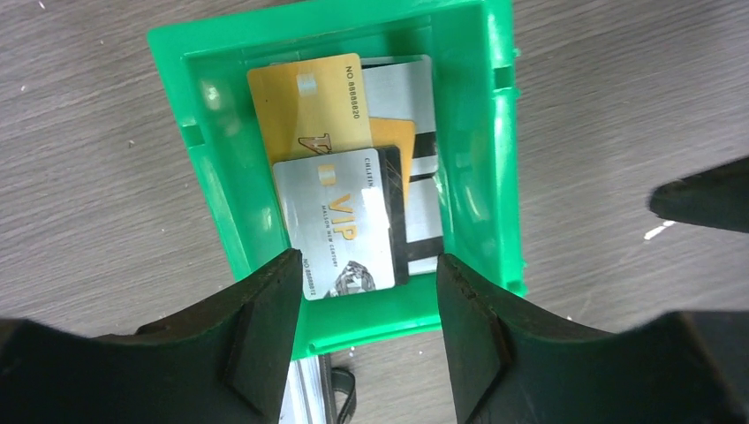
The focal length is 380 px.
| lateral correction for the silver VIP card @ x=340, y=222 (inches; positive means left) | 0.6 |
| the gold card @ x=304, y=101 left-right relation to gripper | left |
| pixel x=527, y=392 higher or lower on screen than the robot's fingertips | lower |
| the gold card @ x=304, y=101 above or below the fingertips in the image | above |
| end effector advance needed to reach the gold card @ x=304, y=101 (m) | 0.078 |
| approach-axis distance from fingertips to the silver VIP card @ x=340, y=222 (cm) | 4.8 |
